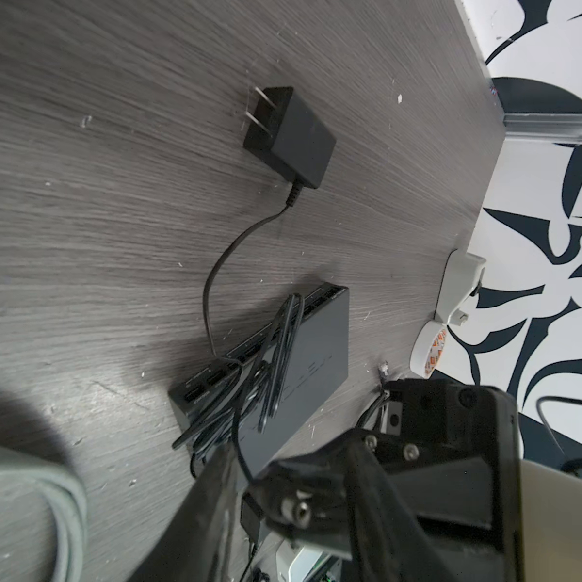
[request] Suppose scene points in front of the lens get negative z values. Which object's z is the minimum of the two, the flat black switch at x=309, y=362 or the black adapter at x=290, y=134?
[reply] The flat black switch.
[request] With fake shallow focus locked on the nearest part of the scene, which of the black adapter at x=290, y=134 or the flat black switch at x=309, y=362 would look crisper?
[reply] The black adapter.
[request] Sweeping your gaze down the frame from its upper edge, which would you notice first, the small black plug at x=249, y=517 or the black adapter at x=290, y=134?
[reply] The black adapter.
